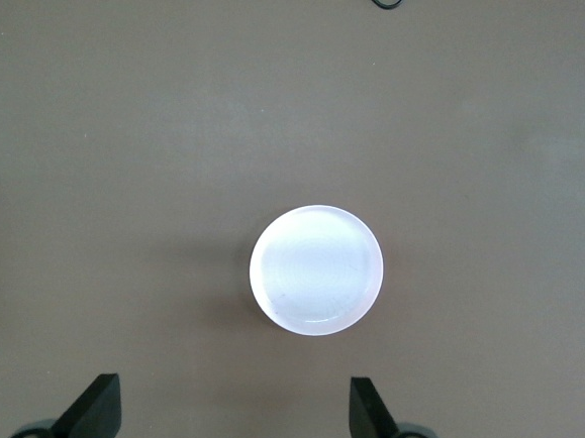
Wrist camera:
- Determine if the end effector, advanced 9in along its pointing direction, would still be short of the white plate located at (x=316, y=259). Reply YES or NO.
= YES.
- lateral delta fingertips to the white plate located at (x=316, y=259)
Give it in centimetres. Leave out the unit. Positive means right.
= 8.9
